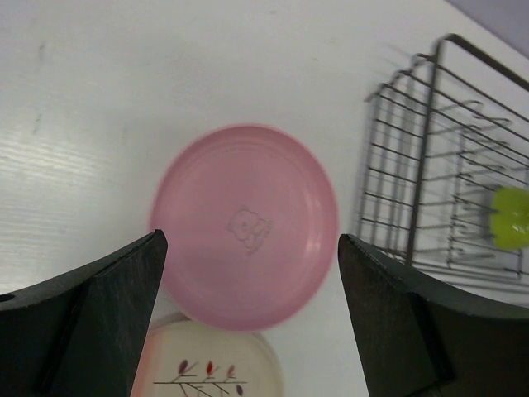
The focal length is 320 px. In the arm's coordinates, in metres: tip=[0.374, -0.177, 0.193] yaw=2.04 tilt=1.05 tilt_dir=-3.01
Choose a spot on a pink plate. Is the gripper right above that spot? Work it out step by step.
Pink plate: at (245, 211)
Where the gripper would land: (167, 231)
Gap right in the image: about 0.077 m
Gap up in the image: about 0.020 m
Image right, in the arm's axes = (cos(yaw), sin(yaw)) = (cos(2.04), sin(2.04)) = (-0.452, 0.892)
Image up, in the arm's axes = (-sin(yaw), cos(yaw)) = (-0.892, -0.452)
Move = gap right * image right + gap up * image up = 0.077 * (-0.452, 0.892) + 0.020 * (-0.892, -0.452) = (-0.053, 0.060) m
Target = tip + move = (0.374, -0.177) + (-0.053, 0.060) = (0.321, -0.117) m
Distance to move = sqrt((-0.053)^2 + 0.060^2) = 0.080 m
Lined up (within 0.02 m)? 0.080 >= 0.02, so no
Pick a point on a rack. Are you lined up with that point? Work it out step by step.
Rack: at (449, 142)
Where the gripper would land: (167, 231)
Gap right in the image: about 0.404 m
Gap up in the image: about 0.131 m
Image right, in the arm's axes = (cos(yaw), sin(yaw)) = (cos(2.04), sin(2.04)) = (-0.452, 0.892)
Image up, in the arm's axes = (-sin(yaw), cos(yaw)) = (-0.892, -0.452)
Move = gap right * image right + gap up * image up = 0.404 * (-0.452, 0.892) + 0.131 * (-0.892, -0.452) = (-0.299, 0.301) m
Target = tip + move = (0.374, -0.177) + (-0.299, 0.301) = (0.075, 0.124) m
Distance to move = sqrt((-0.299)^2 + 0.301^2) = 0.424 m
Lined up (within 0.02 m)? 0.424 >= 0.02, so no
